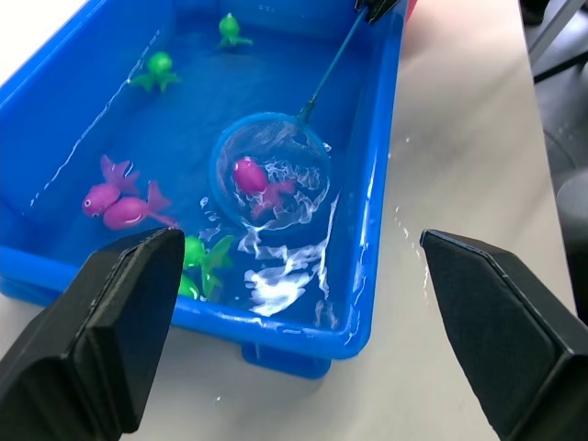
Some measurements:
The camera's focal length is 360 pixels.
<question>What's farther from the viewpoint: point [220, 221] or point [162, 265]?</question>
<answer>point [220, 221]</answer>
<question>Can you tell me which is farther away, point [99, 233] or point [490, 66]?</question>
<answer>point [490, 66]</answer>
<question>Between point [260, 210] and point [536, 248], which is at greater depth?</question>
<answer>point [536, 248]</answer>
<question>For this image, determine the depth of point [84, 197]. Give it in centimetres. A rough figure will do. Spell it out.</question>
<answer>twenty centimetres</answer>
